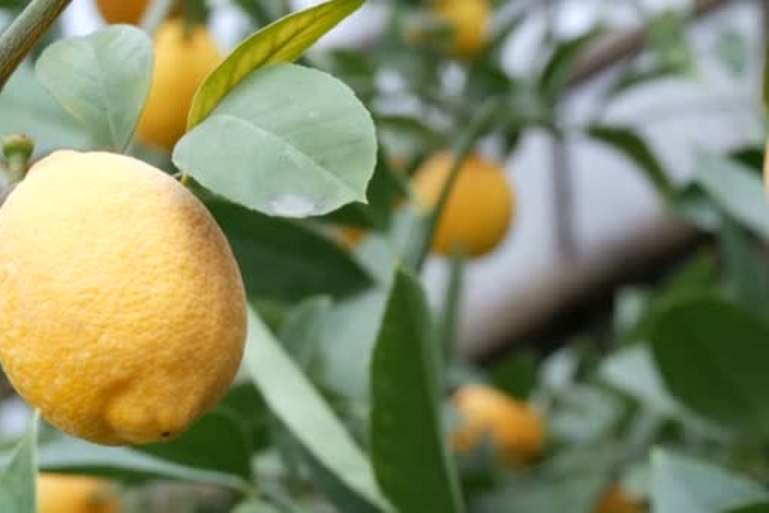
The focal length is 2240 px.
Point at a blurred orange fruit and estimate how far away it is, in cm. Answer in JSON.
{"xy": [176, 80], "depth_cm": 103.8}
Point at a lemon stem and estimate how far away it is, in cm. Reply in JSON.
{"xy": [450, 179], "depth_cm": 98.7}
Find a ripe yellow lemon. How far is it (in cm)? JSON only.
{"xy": [113, 299], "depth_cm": 57.8}
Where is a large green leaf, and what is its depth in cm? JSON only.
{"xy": [102, 464], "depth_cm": 80.2}
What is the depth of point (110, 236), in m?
0.581
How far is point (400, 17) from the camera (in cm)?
141.3
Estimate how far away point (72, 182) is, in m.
0.590
